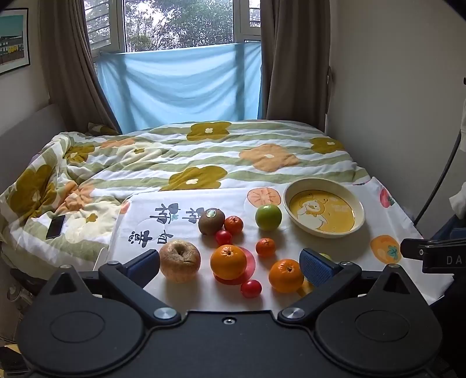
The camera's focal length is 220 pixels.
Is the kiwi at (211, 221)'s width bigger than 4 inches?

no

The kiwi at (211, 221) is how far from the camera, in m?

Seen from the camera, the kiwi at (211, 221) lies at a depth of 0.420 meters.

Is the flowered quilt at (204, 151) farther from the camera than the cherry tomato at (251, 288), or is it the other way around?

For the flowered quilt at (204, 151) versus the cherry tomato at (251, 288), the deeper object is the flowered quilt.

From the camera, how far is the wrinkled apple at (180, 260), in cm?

The distance between the lens and the wrinkled apple at (180, 260) is 31.6 centimeters.

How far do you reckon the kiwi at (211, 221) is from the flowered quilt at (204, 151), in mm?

Going straight from the kiwi at (211, 221) to the flowered quilt at (204, 151) covers 757 millimeters.

